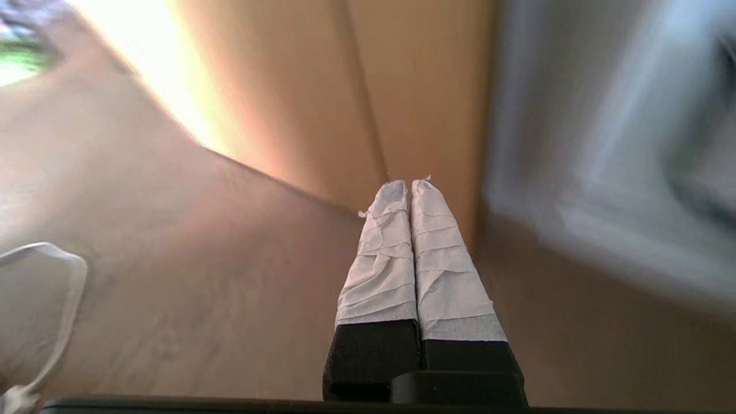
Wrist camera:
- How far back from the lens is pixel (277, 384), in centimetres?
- It's about 71.0cm away.
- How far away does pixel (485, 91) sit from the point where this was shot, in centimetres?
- 40.9cm from the camera.
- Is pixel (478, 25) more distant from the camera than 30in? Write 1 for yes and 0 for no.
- 0
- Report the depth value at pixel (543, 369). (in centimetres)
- Maybe 63.1cm.
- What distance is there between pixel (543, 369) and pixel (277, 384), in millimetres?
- It comes to 481mm.
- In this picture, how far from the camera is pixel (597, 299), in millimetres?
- The camera is 669mm from pixel (597, 299).
